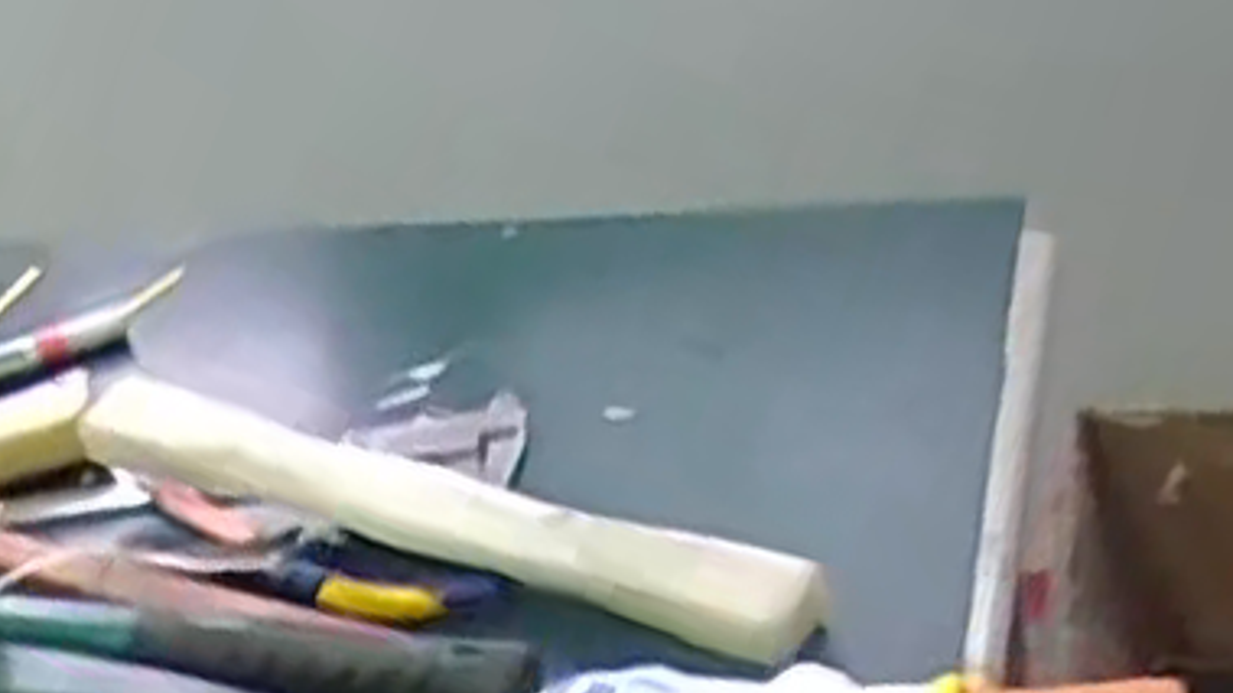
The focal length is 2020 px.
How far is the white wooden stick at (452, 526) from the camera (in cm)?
71.9
